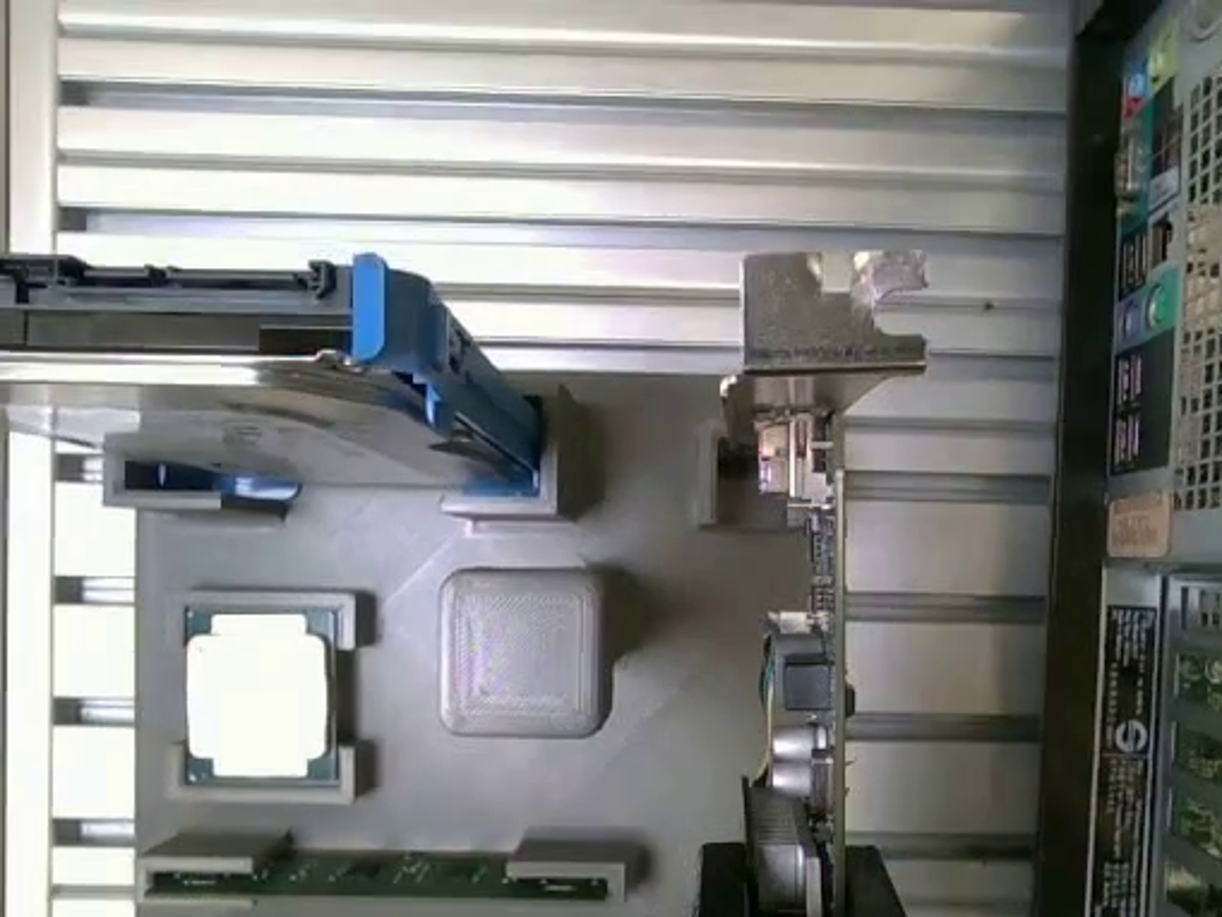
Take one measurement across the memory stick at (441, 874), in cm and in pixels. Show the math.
Real size ≈ 13.7 cm
Opposite edges: (157, 871), (603, 877)
Size in pixels = √((603 − 157)² + (877 − 871)²) = 446 px
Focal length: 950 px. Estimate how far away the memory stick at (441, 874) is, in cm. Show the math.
Distance from the camera = focal length × real size / size in pixels = 950 × 13.7 / 446 = 29.2 cm
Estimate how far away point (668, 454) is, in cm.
30.1
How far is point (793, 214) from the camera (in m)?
0.305
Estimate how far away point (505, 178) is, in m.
0.305
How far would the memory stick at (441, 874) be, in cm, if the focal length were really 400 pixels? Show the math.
Distance from the camera = focal length × real size / size in pixels = 400 × 13.7 / 446 = 12.3 cm
